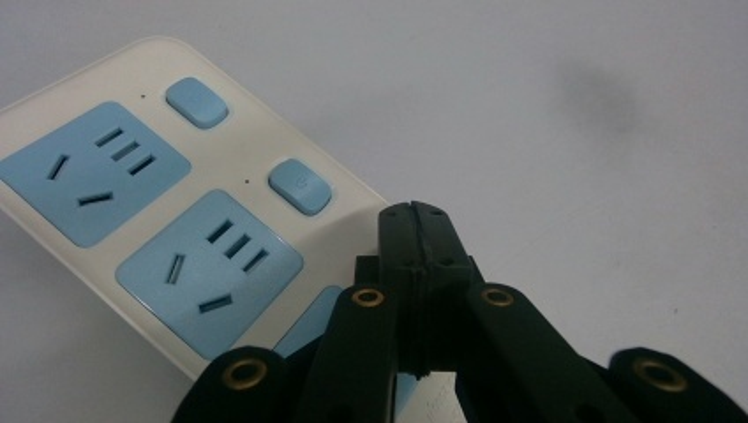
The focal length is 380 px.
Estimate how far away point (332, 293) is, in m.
0.10
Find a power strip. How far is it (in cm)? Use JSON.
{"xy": [198, 212], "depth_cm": 10.3}
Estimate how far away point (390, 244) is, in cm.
8.5
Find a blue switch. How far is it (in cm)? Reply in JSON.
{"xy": [193, 99], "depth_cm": 11.5}
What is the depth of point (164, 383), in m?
0.11
